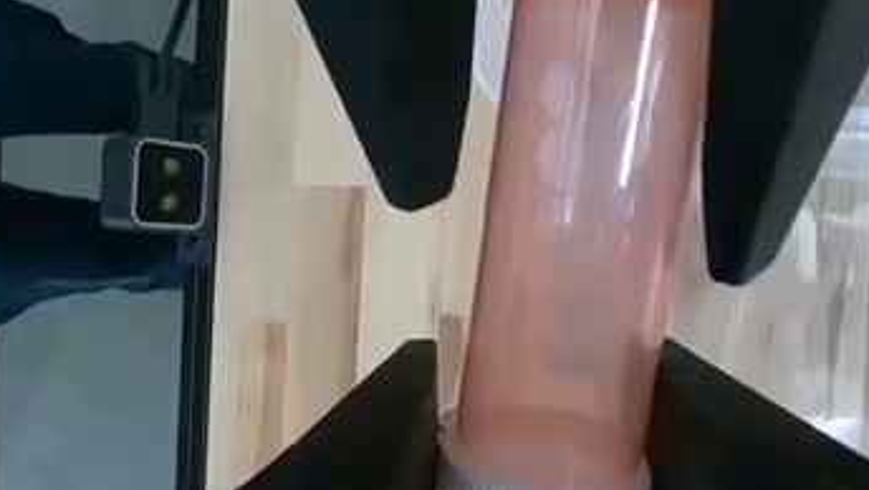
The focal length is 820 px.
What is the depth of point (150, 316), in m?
1.615
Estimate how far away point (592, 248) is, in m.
0.086
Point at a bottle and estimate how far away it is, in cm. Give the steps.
Position in the image: (599, 114)
Endpoints: (482, 245), (672, 272)
Size in the image = √((672 − 482)² + (272 − 245)²) = 192 px
Real size ≈ 2.1 cm
Depth = focal length × real size ÷ size in the image = 820 × 2.1 ÷ 192 = 9.0 cm
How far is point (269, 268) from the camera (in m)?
0.415
